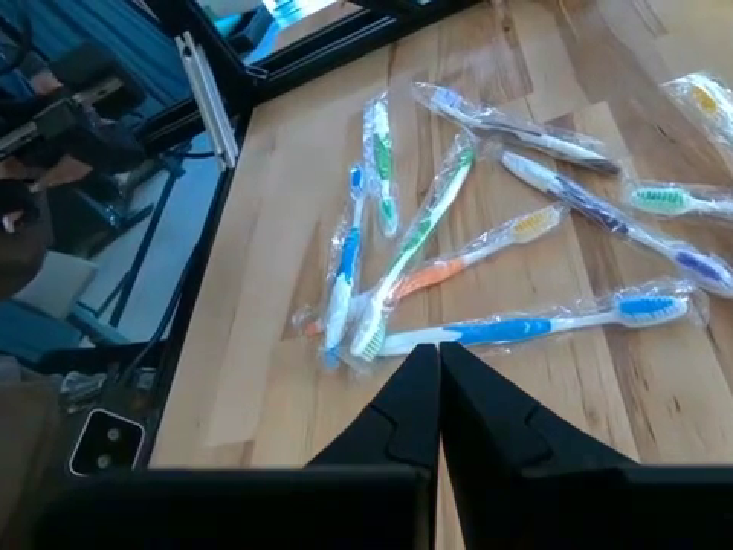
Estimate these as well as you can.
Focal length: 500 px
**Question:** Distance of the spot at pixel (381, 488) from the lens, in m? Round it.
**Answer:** 0.03 m

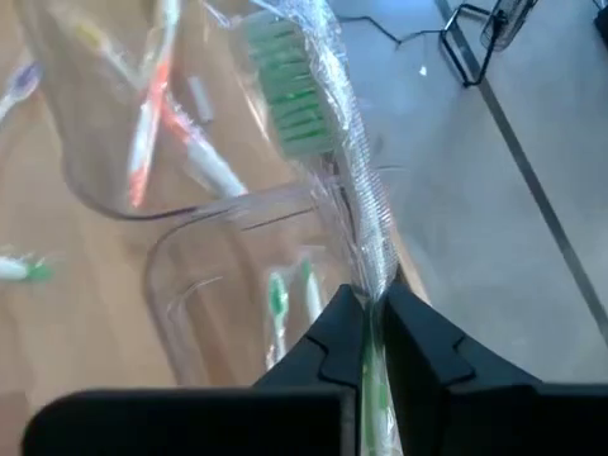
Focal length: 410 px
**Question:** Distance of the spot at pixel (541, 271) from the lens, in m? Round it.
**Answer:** 1.48 m

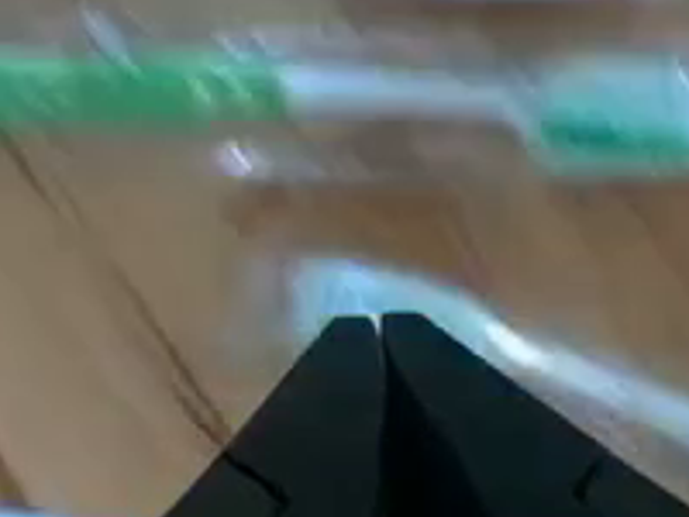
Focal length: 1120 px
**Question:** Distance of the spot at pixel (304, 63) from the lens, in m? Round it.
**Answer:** 0.16 m

